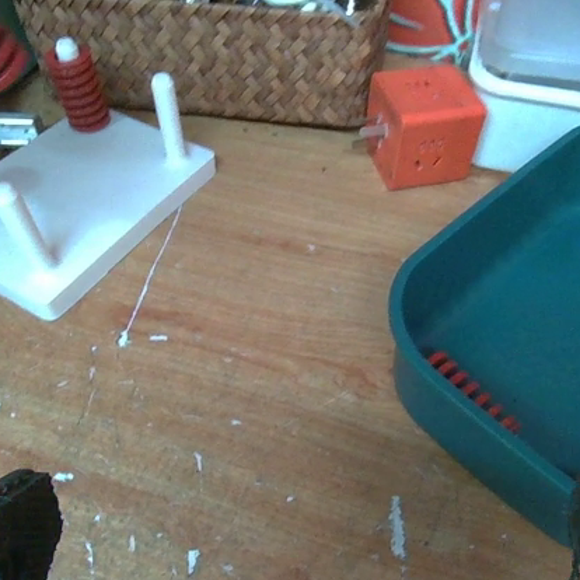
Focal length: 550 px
How far off are the gripper fingertips from the teal bin located at 453,443?
Answer: 16.5 cm
